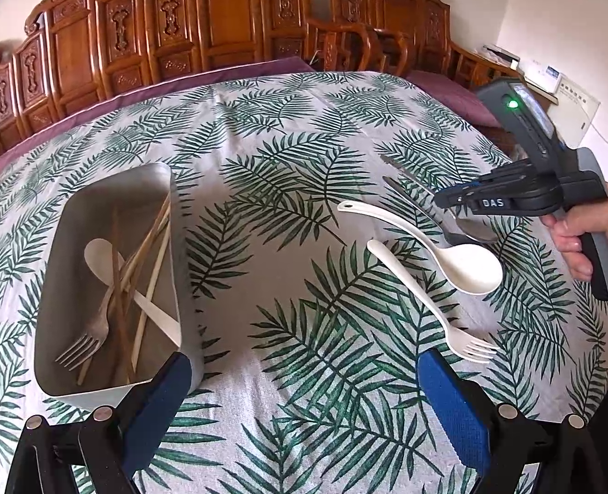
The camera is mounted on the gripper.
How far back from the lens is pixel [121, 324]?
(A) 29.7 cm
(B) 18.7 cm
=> (B) 18.7 cm
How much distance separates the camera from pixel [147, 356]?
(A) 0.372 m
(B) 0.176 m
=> (B) 0.176 m
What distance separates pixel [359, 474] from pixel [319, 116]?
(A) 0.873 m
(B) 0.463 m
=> (B) 0.463 m
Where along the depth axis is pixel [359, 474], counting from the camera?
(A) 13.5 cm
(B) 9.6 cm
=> (A) 13.5 cm
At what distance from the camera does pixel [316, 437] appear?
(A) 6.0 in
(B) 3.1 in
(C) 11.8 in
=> (A) 6.0 in
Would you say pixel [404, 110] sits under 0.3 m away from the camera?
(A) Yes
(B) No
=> (B) No
